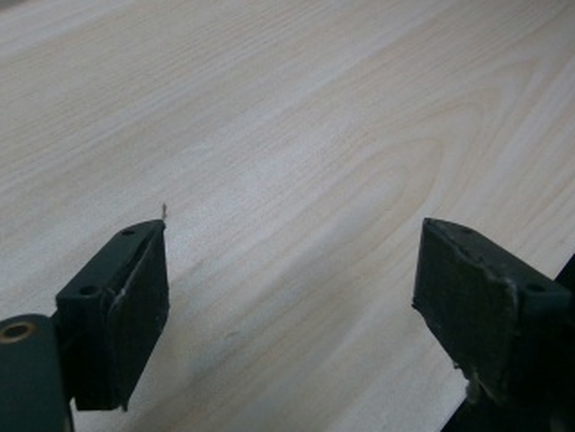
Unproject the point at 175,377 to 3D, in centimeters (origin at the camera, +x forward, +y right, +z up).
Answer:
(10.6, -3.1, -4.4)

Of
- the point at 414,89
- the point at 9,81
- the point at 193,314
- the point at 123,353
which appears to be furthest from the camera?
the point at 414,89

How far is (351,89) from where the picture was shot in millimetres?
164

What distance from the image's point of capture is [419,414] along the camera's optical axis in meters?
0.12

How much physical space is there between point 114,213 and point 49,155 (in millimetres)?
31

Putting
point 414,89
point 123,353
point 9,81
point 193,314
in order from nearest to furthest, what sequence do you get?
point 123,353, point 193,314, point 9,81, point 414,89

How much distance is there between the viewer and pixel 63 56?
14.3cm

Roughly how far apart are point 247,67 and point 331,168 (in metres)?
0.06

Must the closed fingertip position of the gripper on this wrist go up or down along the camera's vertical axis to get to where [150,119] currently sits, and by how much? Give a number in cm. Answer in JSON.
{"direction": "up", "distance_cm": 4.3}

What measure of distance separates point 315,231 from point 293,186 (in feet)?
0.06

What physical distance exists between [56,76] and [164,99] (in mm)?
41

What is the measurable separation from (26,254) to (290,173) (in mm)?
88

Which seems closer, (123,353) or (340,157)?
(123,353)

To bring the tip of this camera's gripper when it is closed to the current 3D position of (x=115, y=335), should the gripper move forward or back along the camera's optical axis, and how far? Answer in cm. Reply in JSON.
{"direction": "back", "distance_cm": 5.1}

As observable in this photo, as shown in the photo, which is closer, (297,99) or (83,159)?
(83,159)

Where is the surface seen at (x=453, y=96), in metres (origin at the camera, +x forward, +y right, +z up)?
(0.173, 0.072, 0.052)

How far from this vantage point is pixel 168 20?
161mm

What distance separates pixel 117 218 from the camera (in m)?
0.12

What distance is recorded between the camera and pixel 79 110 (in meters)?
0.14

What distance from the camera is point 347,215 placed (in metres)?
0.14

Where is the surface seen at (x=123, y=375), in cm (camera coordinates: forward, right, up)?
(6.5, -2.8, -2.7)

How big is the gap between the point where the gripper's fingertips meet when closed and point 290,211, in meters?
0.02

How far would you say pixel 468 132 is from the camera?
166mm

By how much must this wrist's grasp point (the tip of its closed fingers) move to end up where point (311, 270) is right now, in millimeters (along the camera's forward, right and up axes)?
(13, 5, -10)

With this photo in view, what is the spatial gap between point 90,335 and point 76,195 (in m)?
0.08

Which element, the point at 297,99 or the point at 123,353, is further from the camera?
the point at 297,99

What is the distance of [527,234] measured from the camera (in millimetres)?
149
